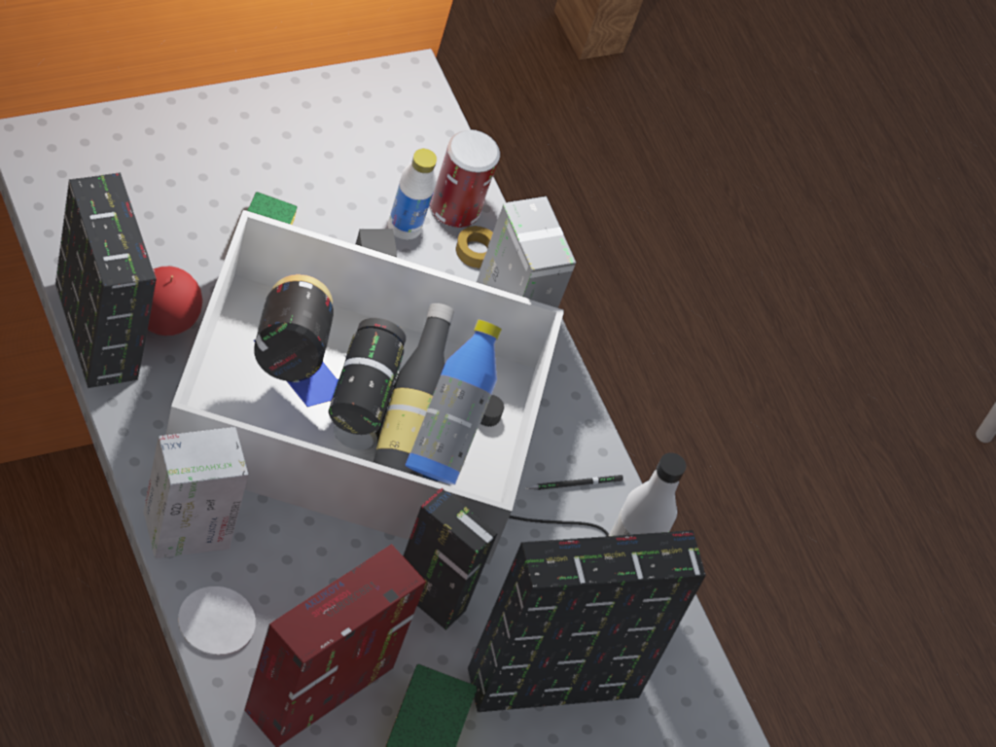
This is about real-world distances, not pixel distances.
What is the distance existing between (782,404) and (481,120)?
0.732m

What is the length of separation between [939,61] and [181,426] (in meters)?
2.331

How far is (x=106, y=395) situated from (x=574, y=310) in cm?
140.9

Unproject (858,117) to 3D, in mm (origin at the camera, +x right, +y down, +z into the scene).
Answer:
(653, -465, 4741)

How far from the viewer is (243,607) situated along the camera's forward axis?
9.650ft

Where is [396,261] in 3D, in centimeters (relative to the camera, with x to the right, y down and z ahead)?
(-12.1, -13.4, 312.2)

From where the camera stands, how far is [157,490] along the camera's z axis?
9.522ft

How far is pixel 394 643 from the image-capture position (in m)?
2.873

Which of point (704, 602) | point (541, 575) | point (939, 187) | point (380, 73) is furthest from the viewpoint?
point (939, 187)

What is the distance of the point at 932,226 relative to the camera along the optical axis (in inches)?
182.16

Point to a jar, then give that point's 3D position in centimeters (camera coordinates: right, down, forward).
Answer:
(367,376), at (-15.1, 0.4, 301.4)

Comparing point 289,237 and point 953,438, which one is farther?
point 953,438

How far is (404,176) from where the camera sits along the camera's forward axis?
322.5 centimetres

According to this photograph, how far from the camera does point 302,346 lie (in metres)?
2.960

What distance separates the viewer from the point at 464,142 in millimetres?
3250

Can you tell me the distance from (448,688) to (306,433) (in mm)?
378

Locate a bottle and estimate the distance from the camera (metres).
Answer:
(414, 392), 3.048 metres

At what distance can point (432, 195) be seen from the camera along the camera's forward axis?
324.8 centimetres
